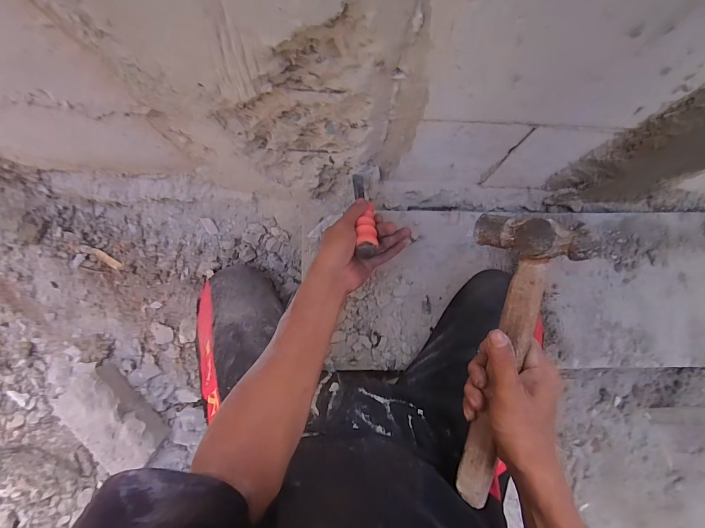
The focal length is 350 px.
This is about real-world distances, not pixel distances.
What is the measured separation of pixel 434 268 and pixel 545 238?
1.125ft

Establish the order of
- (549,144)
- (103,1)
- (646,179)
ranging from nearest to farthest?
(103,1) < (549,144) < (646,179)

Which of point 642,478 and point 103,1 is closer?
point 103,1

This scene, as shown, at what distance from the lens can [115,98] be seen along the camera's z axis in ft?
1.374

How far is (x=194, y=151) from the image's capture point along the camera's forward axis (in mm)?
532

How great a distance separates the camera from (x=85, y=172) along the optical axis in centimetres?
61.3

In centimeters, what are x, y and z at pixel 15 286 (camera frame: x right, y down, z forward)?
(-64.7, 4.2, 66.5)

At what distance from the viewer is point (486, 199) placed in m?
0.685

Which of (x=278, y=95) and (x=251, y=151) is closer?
(x=278, y=95)

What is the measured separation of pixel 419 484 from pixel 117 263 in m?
0.682

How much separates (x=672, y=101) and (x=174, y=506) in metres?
0.664

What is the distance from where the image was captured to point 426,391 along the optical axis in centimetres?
48.5

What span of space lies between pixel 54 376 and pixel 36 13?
675mm

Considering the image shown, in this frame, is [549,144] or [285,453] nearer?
[285,453]

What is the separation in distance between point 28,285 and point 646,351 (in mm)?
1197

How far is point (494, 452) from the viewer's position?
34.9cm

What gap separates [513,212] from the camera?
0.701m

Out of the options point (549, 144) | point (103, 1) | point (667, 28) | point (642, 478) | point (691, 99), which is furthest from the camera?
point (642, 478)

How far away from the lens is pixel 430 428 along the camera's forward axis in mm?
464

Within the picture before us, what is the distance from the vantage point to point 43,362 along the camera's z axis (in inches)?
27.46

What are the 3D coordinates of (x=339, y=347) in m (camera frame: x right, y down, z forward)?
(-0.024, 0.152, 0.629)

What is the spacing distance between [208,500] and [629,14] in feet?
1.788

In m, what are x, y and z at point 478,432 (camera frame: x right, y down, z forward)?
(0.130, 0.174, 0.359)
